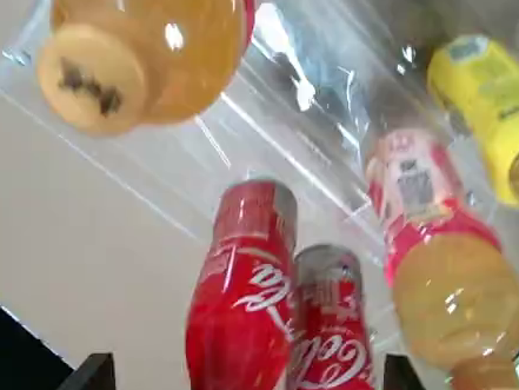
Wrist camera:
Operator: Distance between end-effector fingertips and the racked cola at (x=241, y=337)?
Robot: The gap from the gripper tips to the racked cola at (x=241, y=337) is around 0.043 metres.
